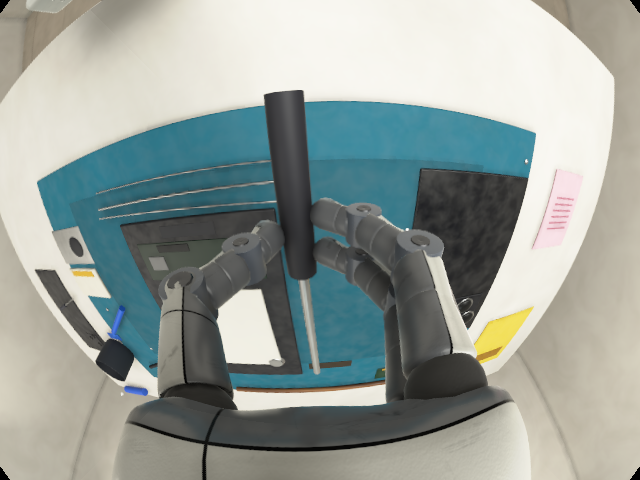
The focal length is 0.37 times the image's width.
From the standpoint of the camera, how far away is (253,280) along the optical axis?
0.345 ft

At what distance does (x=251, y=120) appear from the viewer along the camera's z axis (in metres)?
0.357

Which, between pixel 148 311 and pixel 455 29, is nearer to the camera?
pixel 455 29

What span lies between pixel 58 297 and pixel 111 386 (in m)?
1.814

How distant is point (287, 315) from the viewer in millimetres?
585

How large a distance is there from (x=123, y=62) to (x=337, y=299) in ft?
2.440

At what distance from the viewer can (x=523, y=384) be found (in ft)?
4.456

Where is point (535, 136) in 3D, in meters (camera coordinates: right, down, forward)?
(0.532, -0.256, 0.369)

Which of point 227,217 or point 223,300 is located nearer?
point 223,300

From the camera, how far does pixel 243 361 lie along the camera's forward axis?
69.4 centimetres

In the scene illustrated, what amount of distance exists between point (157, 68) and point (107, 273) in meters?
0.579

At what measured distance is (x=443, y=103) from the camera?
0.359 meters

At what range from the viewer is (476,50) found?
292 millimetres

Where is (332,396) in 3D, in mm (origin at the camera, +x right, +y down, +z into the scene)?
(59, 736, 942)

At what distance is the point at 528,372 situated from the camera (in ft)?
4.732

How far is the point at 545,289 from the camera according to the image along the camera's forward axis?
69.9 cm

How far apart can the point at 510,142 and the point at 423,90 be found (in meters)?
0.251

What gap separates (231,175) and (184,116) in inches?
6.02

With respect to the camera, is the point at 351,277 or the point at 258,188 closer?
the point at 351,277

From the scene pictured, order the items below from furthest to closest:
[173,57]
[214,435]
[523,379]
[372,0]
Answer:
[523,379] → [173,57] → [372,0] → [214,435]

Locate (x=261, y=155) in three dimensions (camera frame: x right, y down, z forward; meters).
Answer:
(-0.103, -0.149, 0.391)

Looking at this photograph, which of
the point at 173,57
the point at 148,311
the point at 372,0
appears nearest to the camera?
the point at 372,0

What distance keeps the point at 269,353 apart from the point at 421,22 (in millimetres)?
919
